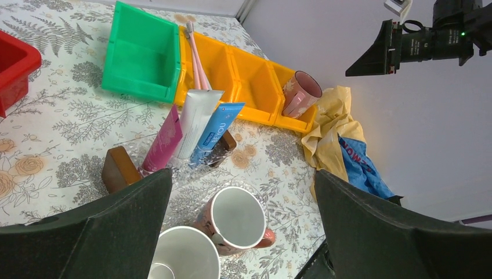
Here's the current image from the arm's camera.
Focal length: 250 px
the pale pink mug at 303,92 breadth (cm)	8
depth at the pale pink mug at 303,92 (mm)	572
